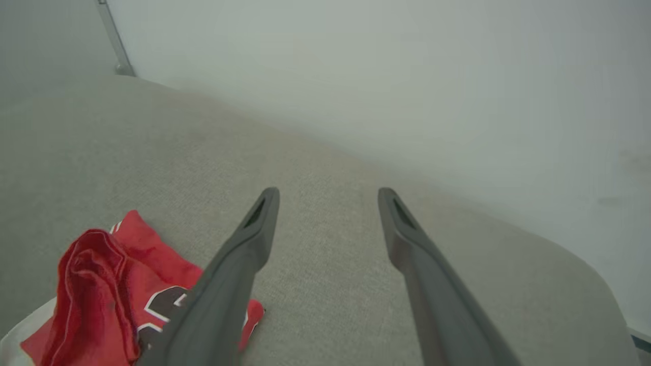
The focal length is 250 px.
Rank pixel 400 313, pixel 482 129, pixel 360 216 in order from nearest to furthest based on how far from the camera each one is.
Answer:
pixel 400 313
pixel 360 216
pixel 482 129

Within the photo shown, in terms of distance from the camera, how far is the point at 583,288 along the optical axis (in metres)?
0.327

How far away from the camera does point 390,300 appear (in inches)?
10.54

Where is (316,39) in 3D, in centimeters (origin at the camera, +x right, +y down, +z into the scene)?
(-1.5, -29.5, 51.9)

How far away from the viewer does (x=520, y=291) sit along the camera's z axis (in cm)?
30.3

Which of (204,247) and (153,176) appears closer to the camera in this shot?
(204,247)

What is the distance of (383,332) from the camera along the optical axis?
0.245 metres

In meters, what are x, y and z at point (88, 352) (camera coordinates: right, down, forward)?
(-0.183, 0.134, 0.180)

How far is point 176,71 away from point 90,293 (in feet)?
2.589

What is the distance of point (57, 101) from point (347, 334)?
0.665 meters

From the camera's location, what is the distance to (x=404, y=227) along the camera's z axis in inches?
3.28

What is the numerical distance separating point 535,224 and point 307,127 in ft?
1.907

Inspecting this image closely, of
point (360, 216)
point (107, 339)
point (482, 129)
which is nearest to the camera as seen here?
point (107, 339)

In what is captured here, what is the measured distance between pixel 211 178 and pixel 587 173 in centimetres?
65.1

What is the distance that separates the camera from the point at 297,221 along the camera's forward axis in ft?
1.061

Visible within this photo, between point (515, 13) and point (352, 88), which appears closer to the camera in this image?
point (515, 13)

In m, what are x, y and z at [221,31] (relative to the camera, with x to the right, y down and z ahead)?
(-0.256, -0.374, 0.615)

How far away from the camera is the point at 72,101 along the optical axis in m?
0.466

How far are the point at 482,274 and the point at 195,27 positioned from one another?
0.825 m

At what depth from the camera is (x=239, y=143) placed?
433 millimetres

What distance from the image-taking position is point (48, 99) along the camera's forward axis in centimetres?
46.5

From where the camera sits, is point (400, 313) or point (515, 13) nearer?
point (400, 313)

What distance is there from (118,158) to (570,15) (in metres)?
0.694
